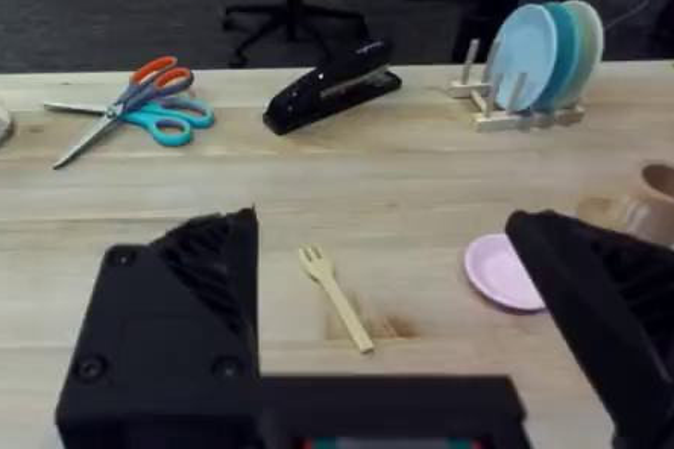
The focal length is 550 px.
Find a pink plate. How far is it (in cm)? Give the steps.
Location: (498, 272)
Edge pixels: (477, 238), (516, 310)
Apparent size = √((516 − 477)² + (310 − 238)²) = 82 px
Physical size ≈ 7.1 cm
Distance = focal length × physical size / apparent size = 550 × 7.1 / 82 = 47.6 cm
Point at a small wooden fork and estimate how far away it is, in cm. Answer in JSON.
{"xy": [337, 299], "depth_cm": 45.6}
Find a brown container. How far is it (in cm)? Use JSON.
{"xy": [661, 199], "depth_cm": 45.9}
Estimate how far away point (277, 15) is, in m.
2.446
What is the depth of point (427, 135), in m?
0.618
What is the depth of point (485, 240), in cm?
48.8
